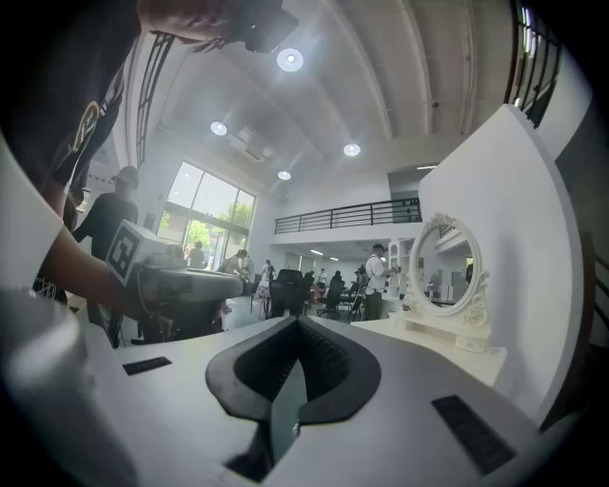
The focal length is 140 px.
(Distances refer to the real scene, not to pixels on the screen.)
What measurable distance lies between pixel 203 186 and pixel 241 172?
1769mm

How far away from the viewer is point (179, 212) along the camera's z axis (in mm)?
4096

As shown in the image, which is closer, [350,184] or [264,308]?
[264,308]

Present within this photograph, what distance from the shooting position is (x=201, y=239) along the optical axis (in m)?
4.741

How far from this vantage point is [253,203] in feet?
20.804

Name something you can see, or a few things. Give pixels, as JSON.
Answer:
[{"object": "white dressing table", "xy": [433, 336]}]

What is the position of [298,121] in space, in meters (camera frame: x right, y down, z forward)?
(-0.178, -3.724, 3.665)

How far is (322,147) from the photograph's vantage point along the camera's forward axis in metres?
4.467

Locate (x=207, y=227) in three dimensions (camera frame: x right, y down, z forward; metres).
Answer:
(-3.688, -0.552, 4.920)

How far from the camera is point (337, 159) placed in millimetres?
4794

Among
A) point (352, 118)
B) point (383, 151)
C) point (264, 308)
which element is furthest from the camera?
point (383, 151)

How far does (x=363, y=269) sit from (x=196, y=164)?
20.899 feet

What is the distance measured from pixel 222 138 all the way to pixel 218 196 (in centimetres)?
221.8

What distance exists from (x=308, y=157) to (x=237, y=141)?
261.6 cm

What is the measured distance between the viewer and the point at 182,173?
3.997 meters

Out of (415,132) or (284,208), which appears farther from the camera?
(284,208)

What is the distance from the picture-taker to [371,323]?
3.399 ft

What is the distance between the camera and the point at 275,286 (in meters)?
1.810
